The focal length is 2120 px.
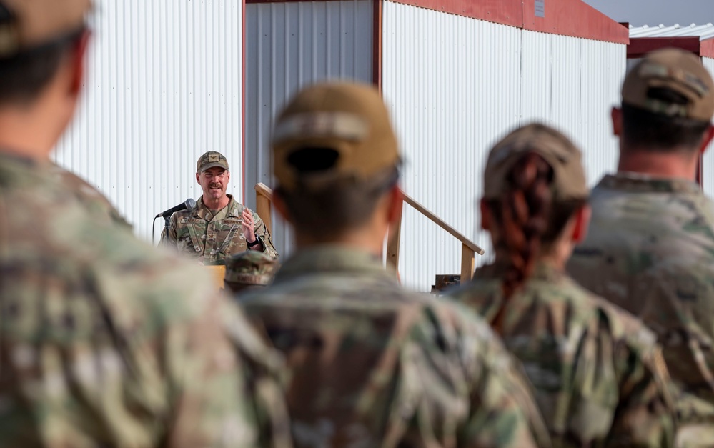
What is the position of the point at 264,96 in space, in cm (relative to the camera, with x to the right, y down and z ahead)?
(-119, -165, 2742)

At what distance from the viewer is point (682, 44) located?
3885cm

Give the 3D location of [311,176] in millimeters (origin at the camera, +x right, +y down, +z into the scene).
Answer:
(-83, -86, 3867)

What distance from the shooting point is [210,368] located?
9.25 feet

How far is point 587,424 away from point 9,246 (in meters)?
2.19

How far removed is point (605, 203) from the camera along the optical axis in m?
5.97

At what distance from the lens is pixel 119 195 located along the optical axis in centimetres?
1848

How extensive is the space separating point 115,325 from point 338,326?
1066 millimetres

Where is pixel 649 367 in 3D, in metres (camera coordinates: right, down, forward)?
(0.65, 0.32, 4.72)

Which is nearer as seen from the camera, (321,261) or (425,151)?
(321,261)

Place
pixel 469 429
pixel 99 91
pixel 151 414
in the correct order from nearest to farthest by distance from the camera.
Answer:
pixel 151 414, pixel 469 429, pixel 99 91

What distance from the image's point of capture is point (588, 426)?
184 inches

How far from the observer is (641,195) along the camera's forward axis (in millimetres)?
5901

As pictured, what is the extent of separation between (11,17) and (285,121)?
1117mm

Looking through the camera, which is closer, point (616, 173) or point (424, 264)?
point (616, 173)

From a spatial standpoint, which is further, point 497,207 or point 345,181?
point 497,207

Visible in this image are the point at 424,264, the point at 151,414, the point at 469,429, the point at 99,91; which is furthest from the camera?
the point at 424,264

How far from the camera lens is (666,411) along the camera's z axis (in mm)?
4723

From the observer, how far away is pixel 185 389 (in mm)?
2773

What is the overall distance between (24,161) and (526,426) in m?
1.30

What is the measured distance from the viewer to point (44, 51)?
9.51ft

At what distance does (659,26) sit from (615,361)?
4461cm

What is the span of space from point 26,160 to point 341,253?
3.71 feet
